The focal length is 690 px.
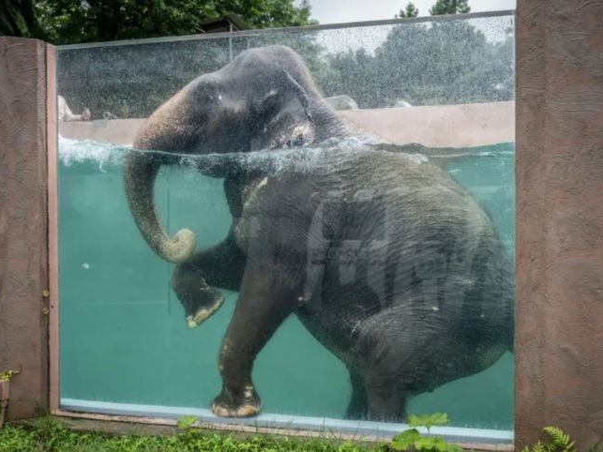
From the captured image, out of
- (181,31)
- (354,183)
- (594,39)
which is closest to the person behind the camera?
(594,39)

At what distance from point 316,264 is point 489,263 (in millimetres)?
1124

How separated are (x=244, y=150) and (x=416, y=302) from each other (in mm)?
1610

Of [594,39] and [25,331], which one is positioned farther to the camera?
[25,331]

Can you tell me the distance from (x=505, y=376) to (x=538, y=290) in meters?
0.77

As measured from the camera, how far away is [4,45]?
483 centimetres

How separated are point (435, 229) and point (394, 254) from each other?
1.04 ft

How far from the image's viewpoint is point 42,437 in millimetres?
4673

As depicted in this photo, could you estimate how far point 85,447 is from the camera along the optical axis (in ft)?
14.2

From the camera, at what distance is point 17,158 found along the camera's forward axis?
482 centimetres

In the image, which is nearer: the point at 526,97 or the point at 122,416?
the point at 526,97

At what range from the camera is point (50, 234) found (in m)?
4.84

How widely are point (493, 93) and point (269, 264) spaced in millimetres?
1827

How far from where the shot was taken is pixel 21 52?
4824 millimetres

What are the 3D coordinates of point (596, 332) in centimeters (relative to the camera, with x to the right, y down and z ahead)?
(165, 60, 383)

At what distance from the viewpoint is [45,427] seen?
470 centimetres

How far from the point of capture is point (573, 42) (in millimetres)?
3865

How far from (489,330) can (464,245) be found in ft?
1.87

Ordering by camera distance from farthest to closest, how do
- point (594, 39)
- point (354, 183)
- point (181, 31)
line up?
1. point (181, 31)
2. point (354, 183)
3. point (594, 39)

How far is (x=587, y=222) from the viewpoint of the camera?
382cm

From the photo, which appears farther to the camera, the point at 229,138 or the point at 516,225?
the point at 229,138

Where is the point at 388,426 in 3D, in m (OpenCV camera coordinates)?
(0.57, 1.30, 4.46)

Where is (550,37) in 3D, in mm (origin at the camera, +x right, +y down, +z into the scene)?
(1412, -1073, 3898)
